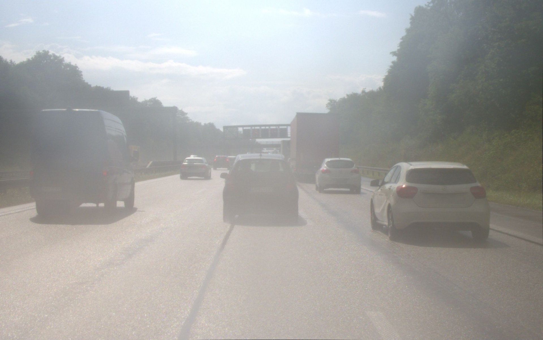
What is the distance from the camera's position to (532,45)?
53990 millimetres

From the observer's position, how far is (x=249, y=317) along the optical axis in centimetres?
904

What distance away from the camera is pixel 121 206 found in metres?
24.3

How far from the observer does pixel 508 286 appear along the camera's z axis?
1132cm

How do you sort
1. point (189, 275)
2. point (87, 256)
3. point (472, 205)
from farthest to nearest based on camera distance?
point (472, 205), point (87, 256), point (189, 275)

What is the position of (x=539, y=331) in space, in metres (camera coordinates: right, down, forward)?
(2.36, 1.44, 8.48)

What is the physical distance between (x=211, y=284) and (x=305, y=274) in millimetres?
1378

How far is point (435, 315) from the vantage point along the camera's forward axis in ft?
30.7

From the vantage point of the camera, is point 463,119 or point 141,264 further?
point 463,119

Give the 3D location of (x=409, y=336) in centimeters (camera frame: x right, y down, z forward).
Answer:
(118, 142, 815)

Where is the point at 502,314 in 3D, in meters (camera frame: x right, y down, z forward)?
(2.29, 1.44, 9.50)

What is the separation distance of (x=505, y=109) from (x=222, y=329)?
195 feet

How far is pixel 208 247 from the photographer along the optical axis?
1604cm

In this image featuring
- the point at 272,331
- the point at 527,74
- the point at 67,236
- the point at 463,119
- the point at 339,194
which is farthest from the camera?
the point at 463,119

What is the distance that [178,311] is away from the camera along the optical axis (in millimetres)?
9424

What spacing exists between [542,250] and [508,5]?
4973cm

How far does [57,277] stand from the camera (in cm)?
1184

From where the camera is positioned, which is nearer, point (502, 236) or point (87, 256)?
point (87, 256)

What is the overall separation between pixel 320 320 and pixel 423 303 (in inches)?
53.6

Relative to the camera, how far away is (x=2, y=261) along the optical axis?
13838 mm

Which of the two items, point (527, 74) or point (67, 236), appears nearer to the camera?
point (67, 236)

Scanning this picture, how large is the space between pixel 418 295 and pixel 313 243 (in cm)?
600

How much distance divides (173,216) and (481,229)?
9800 mm
